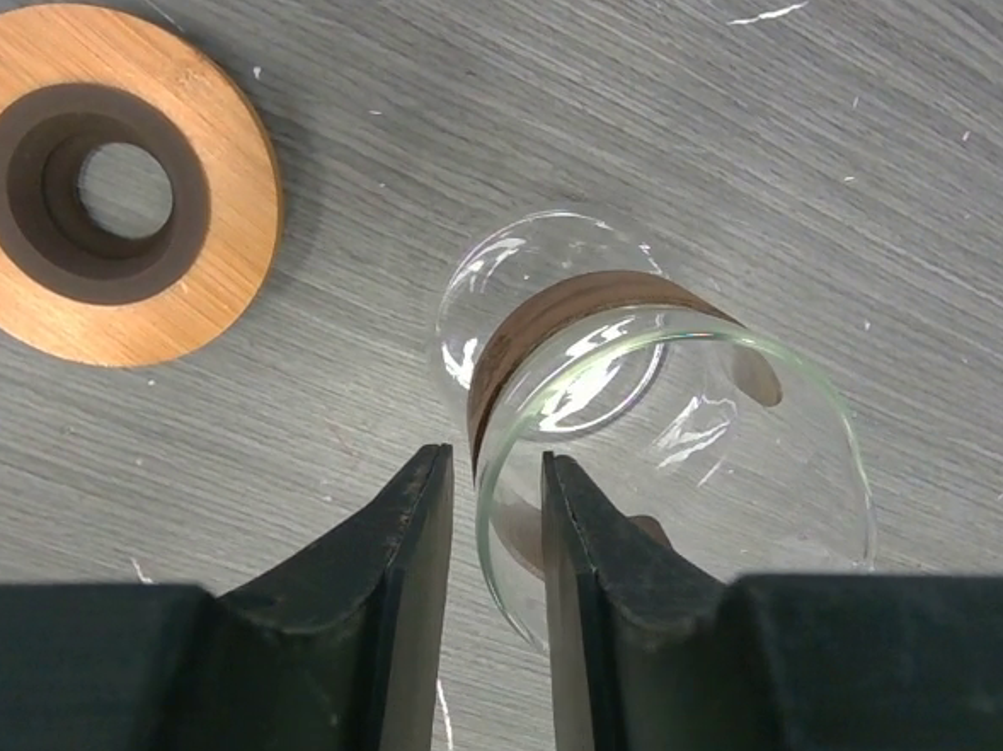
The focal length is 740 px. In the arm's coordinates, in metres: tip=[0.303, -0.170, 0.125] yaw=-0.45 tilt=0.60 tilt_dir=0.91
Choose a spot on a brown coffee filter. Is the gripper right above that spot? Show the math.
Brown coffee filter: at (68, 79)
Spot straight below the gripper: (449, 345)
Offset right in the picture: about -0.102 m
Offset up in the picture: about 0.083 m
Picture right, in the arm's axes = (cos(yaw), sin(yaw)) = (cos(-0.45), sin(-0.45)) = (0.900, -0.435)
Picture up, in the arm's axes = (-sin(yaw), cos(yaw)) = (0.435, 0.900)
Move = offset right * picture right + offset up * picture up = -0.102 * (0.900, -0.435) + 0.083 * (0.435, 0.900) = (-0.056, 0.119) m
New position = tip + move = (0.303, -0.170) + (-0.056, 0.119) = (0.247, -0.051) m
Distance to move = sqrt((-0.056)^2 + 0.119^2) = 0.132 m
Lined up (within 0.02 m)? 0.132 >= 0.02, so no
